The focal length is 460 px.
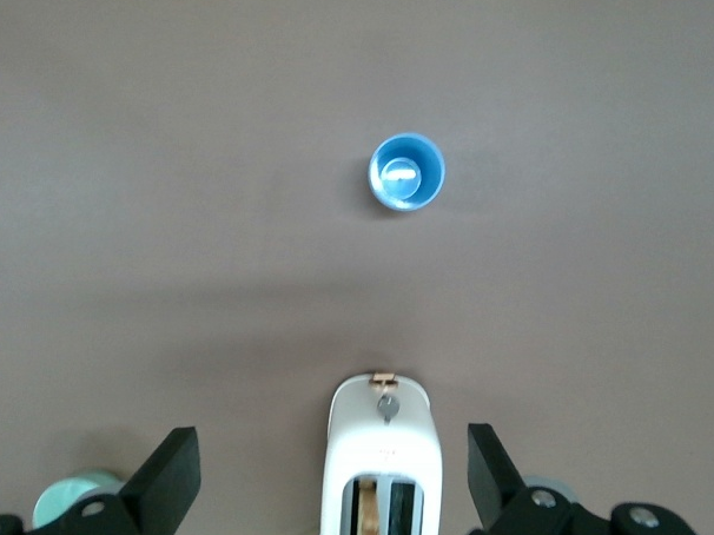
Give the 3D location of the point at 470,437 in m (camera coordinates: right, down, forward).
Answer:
(0.038, 0.056, 0.150)

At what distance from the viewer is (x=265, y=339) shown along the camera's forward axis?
2.115 ft

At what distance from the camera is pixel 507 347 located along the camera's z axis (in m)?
0.633

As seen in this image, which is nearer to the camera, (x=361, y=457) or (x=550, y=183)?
(x=361, y=457)

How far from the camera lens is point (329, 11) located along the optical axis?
586 mm

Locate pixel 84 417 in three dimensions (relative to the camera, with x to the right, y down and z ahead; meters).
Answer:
(-0.400, 0.221, 0.670)

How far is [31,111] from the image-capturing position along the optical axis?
0.614m

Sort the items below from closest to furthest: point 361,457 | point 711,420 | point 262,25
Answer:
point 361,457, point 262,25, point 711,420

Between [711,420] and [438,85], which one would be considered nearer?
[438,85]

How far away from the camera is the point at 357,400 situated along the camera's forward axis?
0.553m

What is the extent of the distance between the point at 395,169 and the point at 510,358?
1.011 feet

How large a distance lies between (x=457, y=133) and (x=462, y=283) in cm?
20.1

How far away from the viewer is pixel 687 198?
0.599 metres

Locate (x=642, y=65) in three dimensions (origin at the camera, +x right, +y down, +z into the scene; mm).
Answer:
(371, -262, 580)

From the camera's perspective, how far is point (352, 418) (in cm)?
50.7

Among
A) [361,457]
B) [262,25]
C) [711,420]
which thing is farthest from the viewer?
[711,420]

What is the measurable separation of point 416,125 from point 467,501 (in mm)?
544

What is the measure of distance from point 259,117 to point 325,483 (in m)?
0.460

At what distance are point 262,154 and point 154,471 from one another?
53.7 cm

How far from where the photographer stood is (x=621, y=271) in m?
0.615

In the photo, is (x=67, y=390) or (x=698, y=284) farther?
(x=67, y=390)

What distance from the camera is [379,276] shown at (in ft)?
2.058

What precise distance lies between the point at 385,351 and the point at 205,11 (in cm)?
51.3
